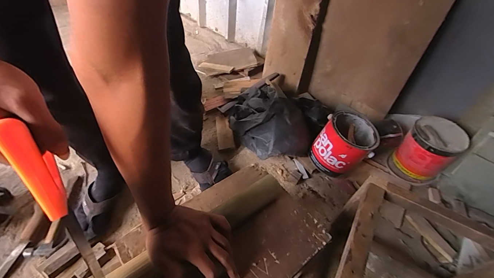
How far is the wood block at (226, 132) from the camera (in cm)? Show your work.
Endpoints: (221, 114), (227, 149)
Actual span ~ 13.5 cm
Span in pixels = sqrt((227 - 221)**2 + (149 - 114)**2) = 36 px
Focal length ~ 250 px
Depth = focal length * actual span / span in pixels = 250 * 13.5 / 36 = 93.8 cm
